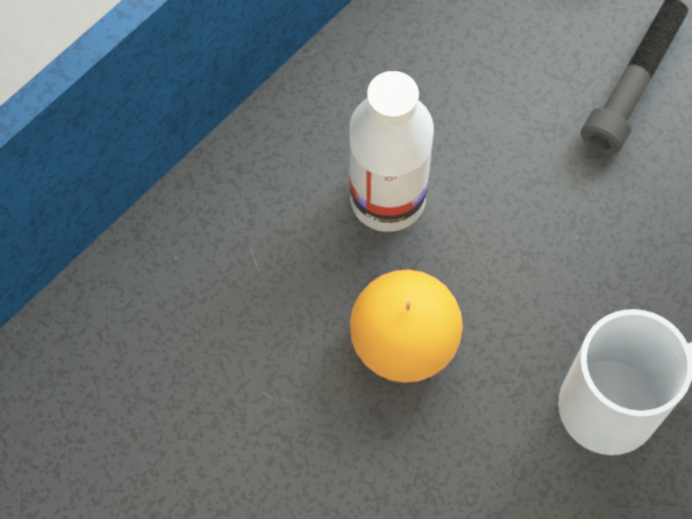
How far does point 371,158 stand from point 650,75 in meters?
0.241

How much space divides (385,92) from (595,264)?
0.698ft

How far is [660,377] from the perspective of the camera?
0.830 meters

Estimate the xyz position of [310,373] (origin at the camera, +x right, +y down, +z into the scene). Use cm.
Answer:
(-2.4, 7.5, 86.7)

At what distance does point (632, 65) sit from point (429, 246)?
0.196 metres

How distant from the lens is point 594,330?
2.546 ft

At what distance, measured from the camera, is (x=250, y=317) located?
882mm

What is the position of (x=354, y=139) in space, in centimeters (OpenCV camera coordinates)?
(0.5, -7.4, 81.4)

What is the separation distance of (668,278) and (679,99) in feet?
0.458

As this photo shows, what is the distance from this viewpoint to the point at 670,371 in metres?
0.806

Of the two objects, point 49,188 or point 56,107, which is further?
point 49,188

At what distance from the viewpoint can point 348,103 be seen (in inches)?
37.11

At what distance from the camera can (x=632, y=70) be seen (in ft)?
3.027

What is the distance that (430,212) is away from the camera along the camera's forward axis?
910 mm

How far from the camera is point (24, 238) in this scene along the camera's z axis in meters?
0.823

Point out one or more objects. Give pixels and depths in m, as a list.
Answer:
- bolt (633, 82): 0.918 m

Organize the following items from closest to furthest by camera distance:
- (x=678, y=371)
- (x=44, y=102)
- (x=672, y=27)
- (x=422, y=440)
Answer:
(x=44, y=102) < (x=678, y=371) < (x=422, y=440) < (x=672, y=27)

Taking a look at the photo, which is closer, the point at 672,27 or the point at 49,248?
the point at 49,248
